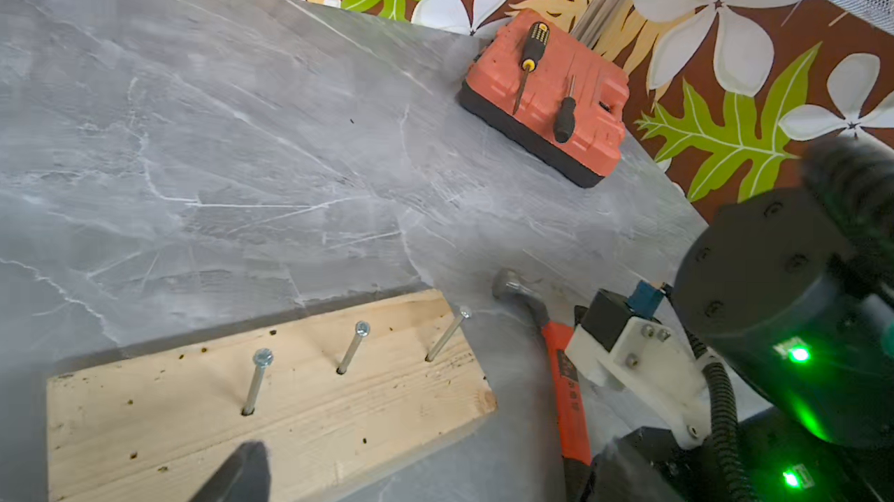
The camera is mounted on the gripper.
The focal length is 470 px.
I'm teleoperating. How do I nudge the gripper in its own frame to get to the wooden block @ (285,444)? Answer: left: 6.5 cm, down: 9.7 cm and forward: 8.1 cm
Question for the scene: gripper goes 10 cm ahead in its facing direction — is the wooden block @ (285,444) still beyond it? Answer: no
